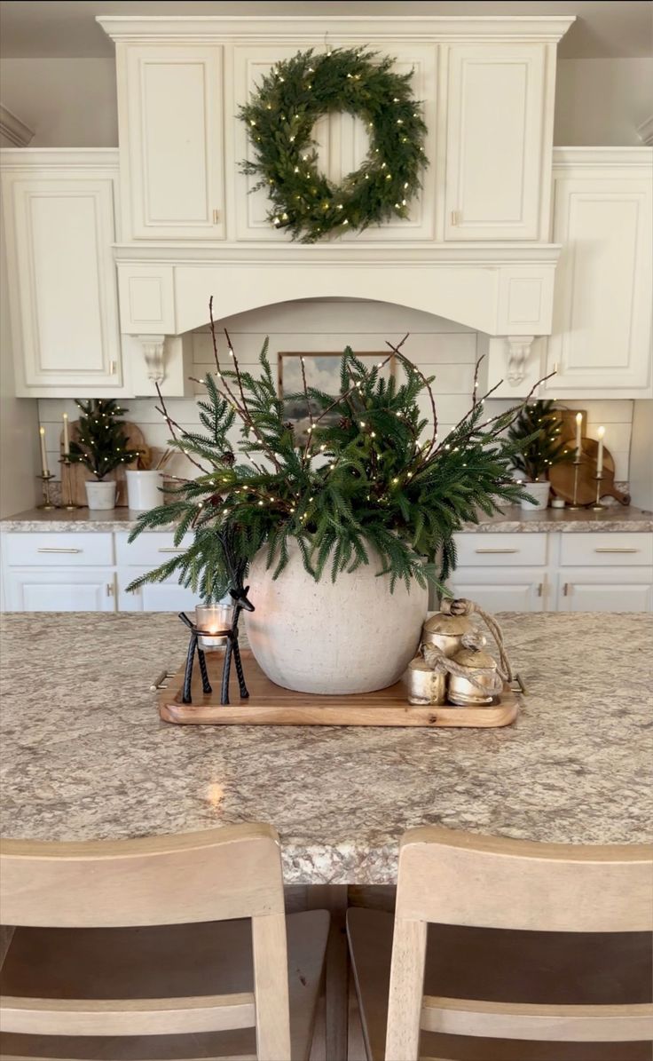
Operator: Looking at the picture, what's the actual width of the green wreath? (Unit: meters) No need to be exact.
Robot: approx. 0.6 metres
Operator: How far does the camera sit from the white ceramic pot @ (332,627)? (Unit: meters) No need to be exact.
Robot: approx. 1.6 metres
Operator: In actual size, not how it looks in the picture, is the white ceramic pot @ (332,627) or the wooden cutting board tray bigger?
Robot: the wooden cutting board tray
